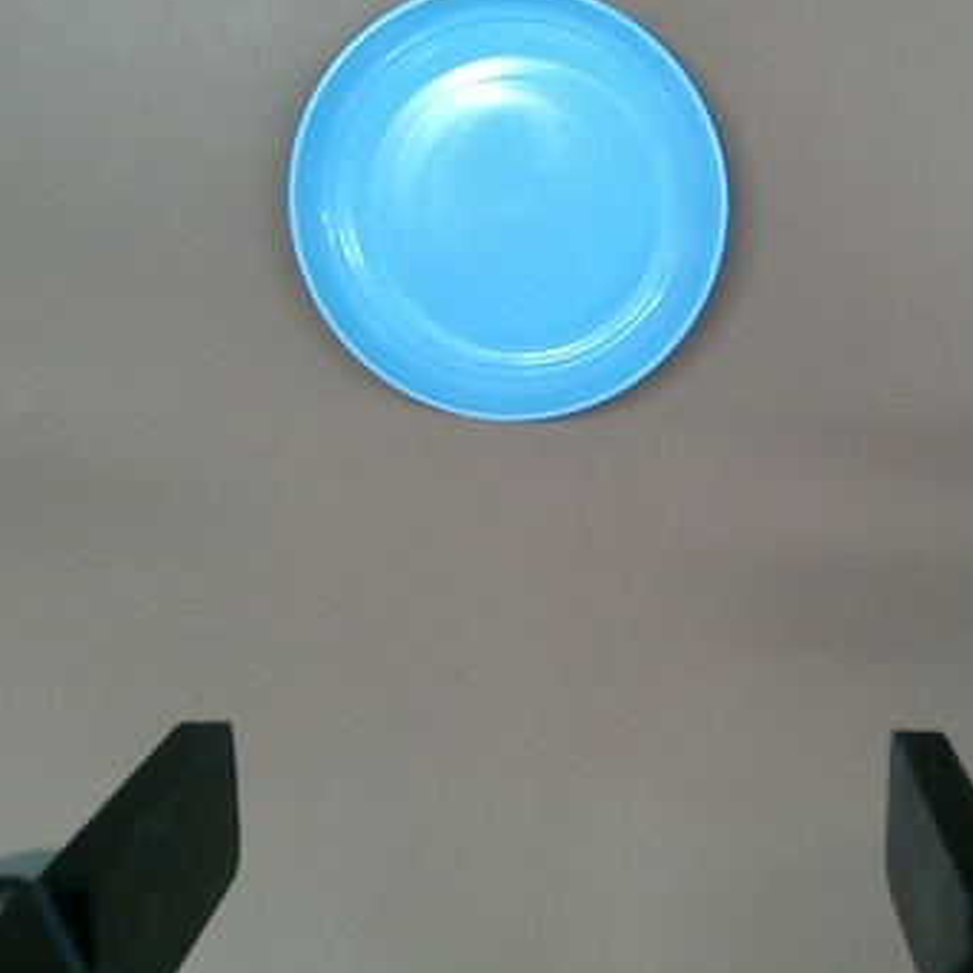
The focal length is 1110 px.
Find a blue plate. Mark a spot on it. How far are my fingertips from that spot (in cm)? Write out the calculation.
Where the fingertips would meet: at (572, 751), depth ≈ 16.4 cm
Blue plate: at (507, 178), depth ≈ 51.8 cm
Ahead = object depth − fingertip depth = 51.8 − 16.4 = 35.4 cm
Right of the fingertips ≈ -5.3 cm
Down from the fingertips ≈ -13.9 cm
Straight-line distance = √(ahead² + right² + down²) = √(35.4² + (-5.3)² + (-13.9)²) = 38.4 cm
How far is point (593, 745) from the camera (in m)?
0.58
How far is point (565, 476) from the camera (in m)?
0.55
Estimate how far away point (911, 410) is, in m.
0.54
